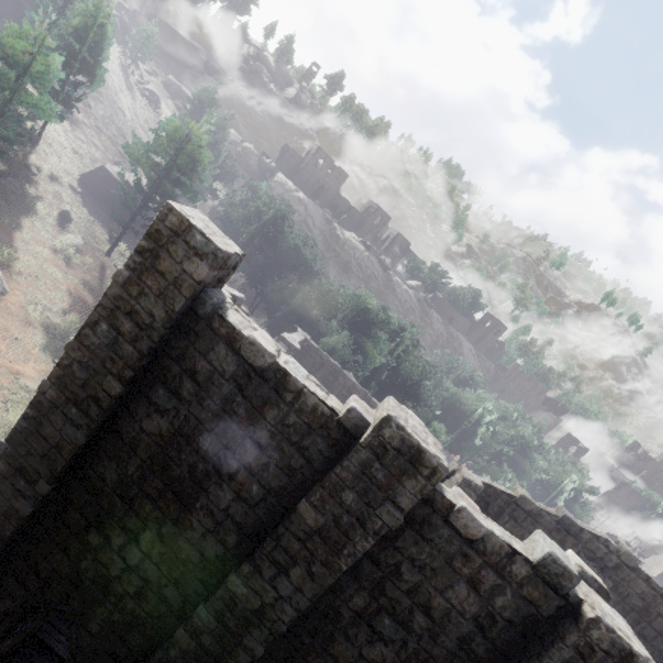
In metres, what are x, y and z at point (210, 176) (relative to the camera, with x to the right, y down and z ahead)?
(-13.62, -16.92, 53.51)

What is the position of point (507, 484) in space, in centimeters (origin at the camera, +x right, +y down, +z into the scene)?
(1977, 1768, 5692)

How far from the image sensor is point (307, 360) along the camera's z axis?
38.2m

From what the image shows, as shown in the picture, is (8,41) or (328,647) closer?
(328,647)

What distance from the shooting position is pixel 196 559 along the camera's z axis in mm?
8764

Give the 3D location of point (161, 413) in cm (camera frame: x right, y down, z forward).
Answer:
(-318, 153, 864)

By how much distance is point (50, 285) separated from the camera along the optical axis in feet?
85.5

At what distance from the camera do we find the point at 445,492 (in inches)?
323

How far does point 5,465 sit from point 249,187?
6095 cm

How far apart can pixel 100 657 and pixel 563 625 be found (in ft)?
28.9

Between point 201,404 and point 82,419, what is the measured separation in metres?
2.25

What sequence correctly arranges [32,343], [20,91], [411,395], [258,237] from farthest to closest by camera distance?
[411,395], [258,237], [20,91], [32,343]

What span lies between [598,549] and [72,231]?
110ft

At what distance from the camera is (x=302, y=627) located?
856 cm

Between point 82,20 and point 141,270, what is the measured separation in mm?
33729

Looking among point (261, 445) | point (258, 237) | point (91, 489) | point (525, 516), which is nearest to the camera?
point (261, 445)

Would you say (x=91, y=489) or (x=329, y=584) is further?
(x=91, y=489)

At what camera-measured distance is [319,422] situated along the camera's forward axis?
821cm

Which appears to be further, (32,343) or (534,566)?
(32,343)

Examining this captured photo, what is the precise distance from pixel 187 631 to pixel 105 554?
2241 millimetres

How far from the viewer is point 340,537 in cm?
790

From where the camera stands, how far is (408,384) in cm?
5432

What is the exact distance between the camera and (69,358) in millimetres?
8386
